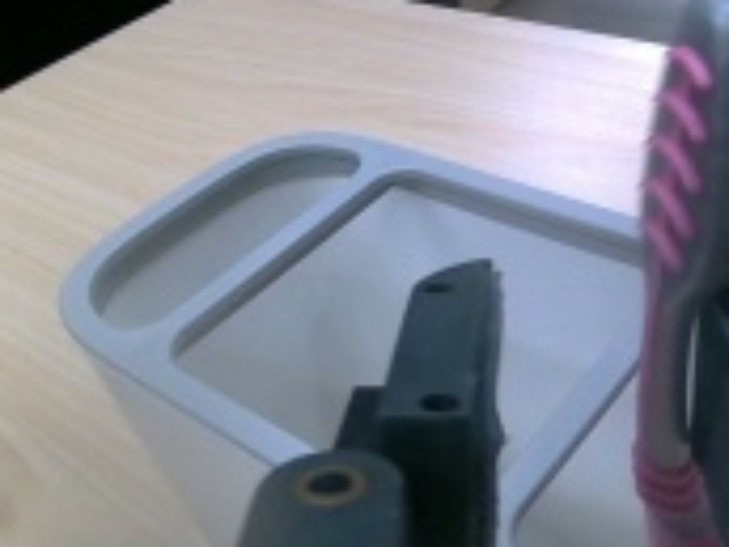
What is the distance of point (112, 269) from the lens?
0.204 metres

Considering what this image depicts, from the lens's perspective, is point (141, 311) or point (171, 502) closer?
point (141, 311)

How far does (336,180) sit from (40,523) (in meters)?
0.160

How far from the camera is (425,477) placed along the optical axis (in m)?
0.075

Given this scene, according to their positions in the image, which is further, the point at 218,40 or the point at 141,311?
the point at 218,40

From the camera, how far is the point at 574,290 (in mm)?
190

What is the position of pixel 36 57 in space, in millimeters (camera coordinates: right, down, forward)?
(-404, -272, 1240)

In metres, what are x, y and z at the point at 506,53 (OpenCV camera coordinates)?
(0.077, -0.119, 0.492)

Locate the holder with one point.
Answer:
[230, 231]

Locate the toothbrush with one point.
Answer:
(718, 175)

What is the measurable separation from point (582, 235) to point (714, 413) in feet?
0.308

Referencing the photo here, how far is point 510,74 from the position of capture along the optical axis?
18.58 inches

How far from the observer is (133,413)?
0.191m

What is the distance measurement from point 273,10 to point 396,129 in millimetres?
191

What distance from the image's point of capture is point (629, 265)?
0.173m

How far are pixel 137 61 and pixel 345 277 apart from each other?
40.3 centimetres

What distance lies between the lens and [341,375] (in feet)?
0.815

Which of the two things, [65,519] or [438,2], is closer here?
[65,519]

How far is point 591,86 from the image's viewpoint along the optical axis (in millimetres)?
444
